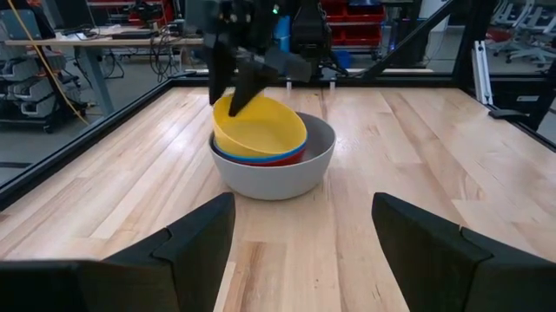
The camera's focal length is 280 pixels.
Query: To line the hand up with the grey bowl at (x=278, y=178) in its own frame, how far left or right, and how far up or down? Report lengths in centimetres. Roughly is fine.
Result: Left: 1 cm and down: 7 cm
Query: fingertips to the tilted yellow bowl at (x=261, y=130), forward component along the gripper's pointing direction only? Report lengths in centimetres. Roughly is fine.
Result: 27 cm
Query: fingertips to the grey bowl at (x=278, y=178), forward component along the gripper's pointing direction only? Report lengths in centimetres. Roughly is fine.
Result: 18 cm
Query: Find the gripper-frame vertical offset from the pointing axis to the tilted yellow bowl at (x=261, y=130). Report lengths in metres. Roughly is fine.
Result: Down: 0.04 m
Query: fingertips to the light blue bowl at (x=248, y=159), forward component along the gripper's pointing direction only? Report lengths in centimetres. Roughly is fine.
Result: 20 cm
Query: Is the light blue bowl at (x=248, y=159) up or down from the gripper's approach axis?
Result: Down
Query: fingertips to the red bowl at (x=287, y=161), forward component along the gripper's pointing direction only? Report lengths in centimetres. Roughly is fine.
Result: 20 cm
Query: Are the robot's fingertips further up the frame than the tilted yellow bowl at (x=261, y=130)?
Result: No
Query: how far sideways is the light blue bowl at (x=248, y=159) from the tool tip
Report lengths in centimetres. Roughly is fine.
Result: Left: 5 cm
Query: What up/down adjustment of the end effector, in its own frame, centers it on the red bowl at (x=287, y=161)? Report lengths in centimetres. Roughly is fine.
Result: Down: 5 cm
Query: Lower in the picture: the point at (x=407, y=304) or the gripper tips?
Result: The point at (x=407, y=304)
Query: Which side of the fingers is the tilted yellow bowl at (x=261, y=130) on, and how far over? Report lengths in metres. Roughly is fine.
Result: Left: 0.04 m
